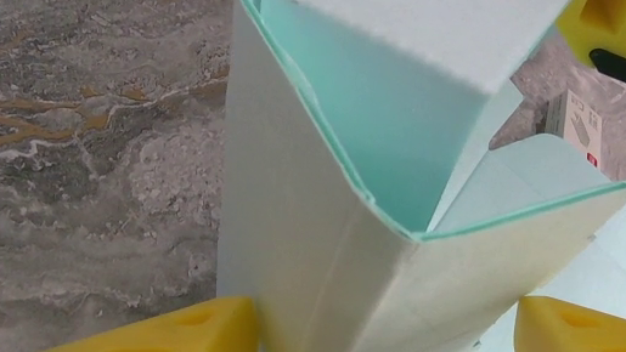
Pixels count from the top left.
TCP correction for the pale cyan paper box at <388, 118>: Right: 0.000 m, then up: 0.045 m
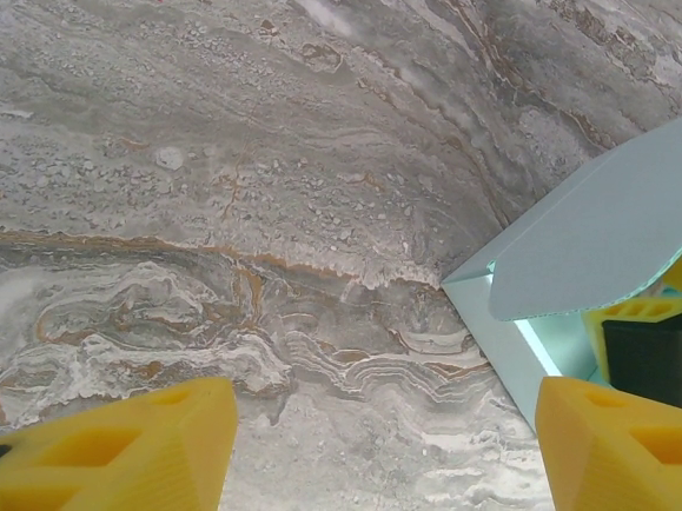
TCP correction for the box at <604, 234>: Right: 0.070 m, then up: 0.007 m
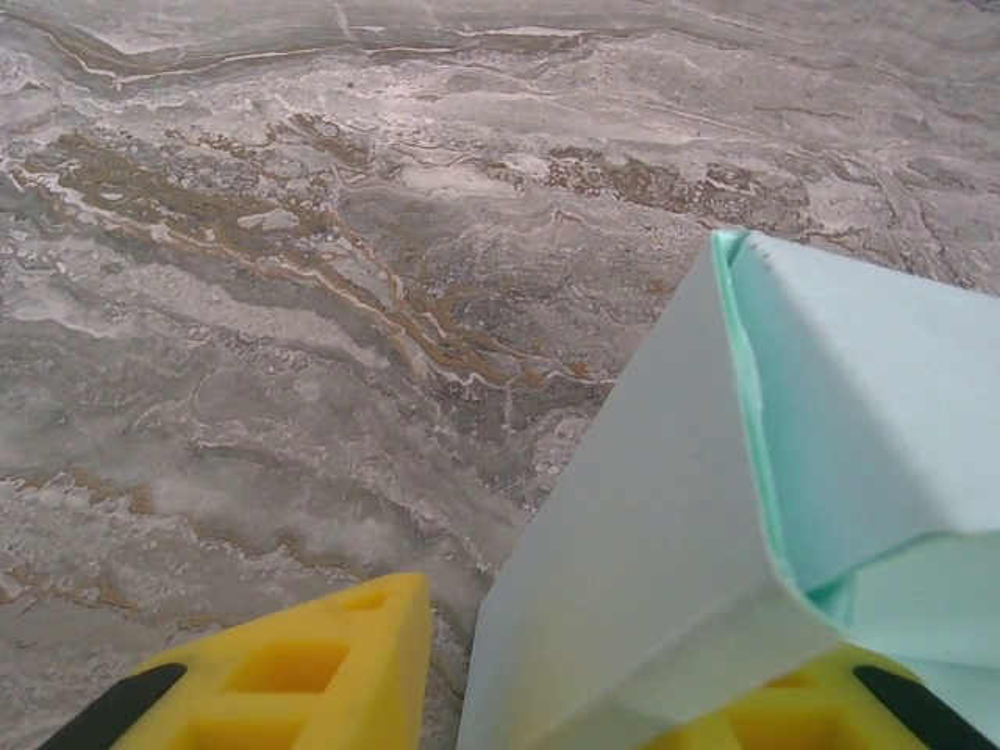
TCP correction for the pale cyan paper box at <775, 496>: Right: 0.020 m, then up: 0.042 m
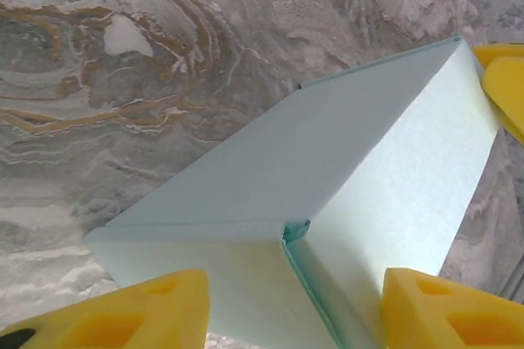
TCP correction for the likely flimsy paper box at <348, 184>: Right: 0.013 m, then up: 0.019 m
